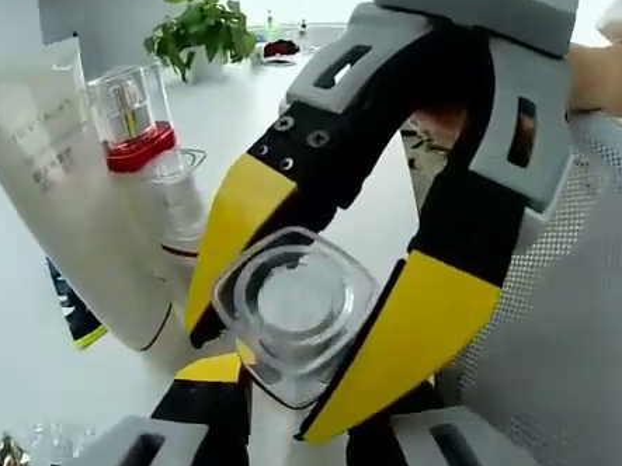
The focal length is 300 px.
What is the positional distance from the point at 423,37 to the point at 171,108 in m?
0.686

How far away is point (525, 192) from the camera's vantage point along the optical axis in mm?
53

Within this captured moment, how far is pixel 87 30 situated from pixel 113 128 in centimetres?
333.8

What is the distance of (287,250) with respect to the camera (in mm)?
61

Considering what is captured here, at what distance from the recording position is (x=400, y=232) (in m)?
0.260

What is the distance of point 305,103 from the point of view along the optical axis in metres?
0.078

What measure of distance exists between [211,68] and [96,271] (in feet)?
3.048

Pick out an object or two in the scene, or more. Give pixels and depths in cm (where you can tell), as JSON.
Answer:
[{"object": "smaller clear-capped bottle", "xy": [179, 204]}, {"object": "clear square cap", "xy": [292, 312]}, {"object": "green potted plant", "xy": [205, 25], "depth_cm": 70.0}, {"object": "upright tall frosted white tube", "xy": [69, 204], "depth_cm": 8.4}]

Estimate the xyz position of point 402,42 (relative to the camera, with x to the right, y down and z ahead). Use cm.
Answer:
(3.1, -6.1, 7.9)

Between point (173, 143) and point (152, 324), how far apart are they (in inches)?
3.82

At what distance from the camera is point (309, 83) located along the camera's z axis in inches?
3.17

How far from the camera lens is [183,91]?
746 mm

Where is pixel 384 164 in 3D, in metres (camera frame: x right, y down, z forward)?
(0.092, -0.084, 0.356)

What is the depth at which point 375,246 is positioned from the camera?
0.248m

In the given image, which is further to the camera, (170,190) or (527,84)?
(170,190)

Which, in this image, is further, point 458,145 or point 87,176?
point 87,176

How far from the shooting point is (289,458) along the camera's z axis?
0.408 ft

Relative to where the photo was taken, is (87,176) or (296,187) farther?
(87,176)
